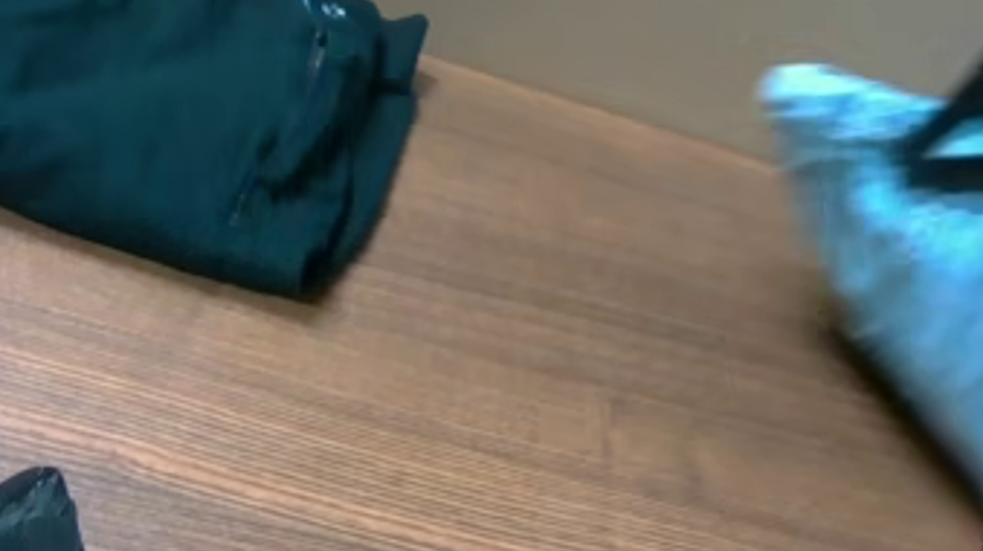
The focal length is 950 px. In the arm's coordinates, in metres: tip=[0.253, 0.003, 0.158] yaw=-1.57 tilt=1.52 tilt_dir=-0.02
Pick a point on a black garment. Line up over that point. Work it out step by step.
Black garment: pixel (47, 68)
Where the gripper would land: below the picture
Error right in the picture ≈ -0.185 m
Error up in the picture ≈ 0.330 m
Picture right, in the arm's axes = (cos(yaw), sin(yaw)) = (cos(-1.57), sin(-1.57)) = (0.001, -1.000)
Picture up, in the arm's axes = (-sin(yaw), cos(yaw)) = (1.000, 0.001)
Move = error right × picture right + error up × picture up = -0.185 × (0.001, -1.000) + 0.330 × (1.000, 0.001) = (0.330, 0.185) m
New position = tip + move = (0.253, 0.003) + (0.330, 0.185) = (0.583, 0.188) m
Distance to move = √(0.330² + 0.185²) = 0.378 m
Lined up before moving (within 0.02 m)? 0.378 ≥ 0.02, so no
